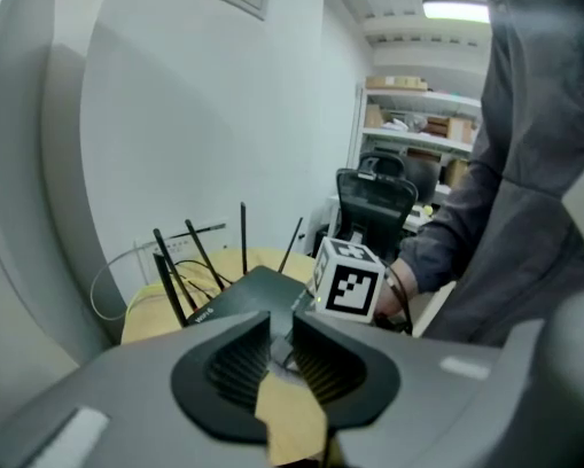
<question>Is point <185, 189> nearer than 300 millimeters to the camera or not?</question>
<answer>no</answer>
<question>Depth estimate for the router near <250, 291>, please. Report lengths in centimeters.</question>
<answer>roughly 36.3 centimeters</answer>
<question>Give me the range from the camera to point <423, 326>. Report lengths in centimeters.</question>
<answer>roughly 84.9 centimeters</answer>
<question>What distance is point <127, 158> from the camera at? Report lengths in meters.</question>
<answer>roughly 0.303 meters</answer>
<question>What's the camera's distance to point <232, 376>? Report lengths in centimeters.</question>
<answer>roughly 6.8 centimeters</answer>
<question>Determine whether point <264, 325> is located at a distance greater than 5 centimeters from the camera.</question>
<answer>yes</answer>
